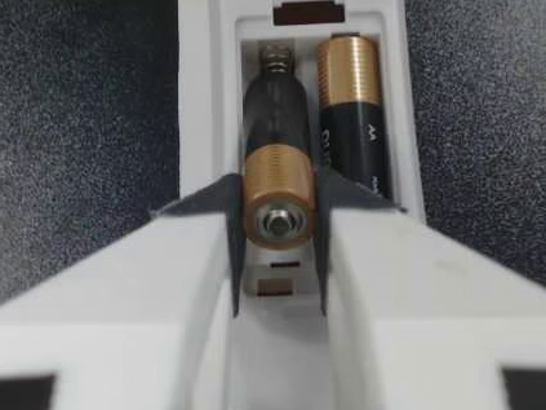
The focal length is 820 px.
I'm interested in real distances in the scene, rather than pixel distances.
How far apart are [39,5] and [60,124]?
0.114ft

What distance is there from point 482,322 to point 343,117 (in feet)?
0.383

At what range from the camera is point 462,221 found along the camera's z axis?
0.647ft

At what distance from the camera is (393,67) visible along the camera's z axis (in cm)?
18.1

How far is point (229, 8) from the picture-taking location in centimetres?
18.6

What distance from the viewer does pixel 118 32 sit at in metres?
0.212

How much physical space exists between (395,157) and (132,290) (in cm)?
10.7

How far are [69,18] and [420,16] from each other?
0.091 m

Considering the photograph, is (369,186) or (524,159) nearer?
(369,186)

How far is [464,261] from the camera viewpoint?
0.084 metres

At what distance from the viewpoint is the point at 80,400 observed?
0.060m

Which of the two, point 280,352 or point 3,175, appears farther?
point 3,175

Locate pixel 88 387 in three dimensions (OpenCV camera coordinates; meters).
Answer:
(-0.014, 0.014, 0.062)

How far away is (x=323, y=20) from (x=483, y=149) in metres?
0.052

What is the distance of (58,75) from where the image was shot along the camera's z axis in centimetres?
20.9

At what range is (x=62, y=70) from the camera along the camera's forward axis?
20.9cm

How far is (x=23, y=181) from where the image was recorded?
0.200 m

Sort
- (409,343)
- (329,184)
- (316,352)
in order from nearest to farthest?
(409,343)
(329,184)
(316,352)

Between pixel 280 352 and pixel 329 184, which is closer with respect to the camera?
pixel 329 184

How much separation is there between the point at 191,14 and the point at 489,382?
0.546 feet

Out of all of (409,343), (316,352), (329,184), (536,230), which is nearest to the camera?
(409,343)

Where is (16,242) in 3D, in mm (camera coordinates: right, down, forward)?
(-61, 9, 195)

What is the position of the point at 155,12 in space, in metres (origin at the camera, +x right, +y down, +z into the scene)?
(-0.031, -0.050, 0.214)
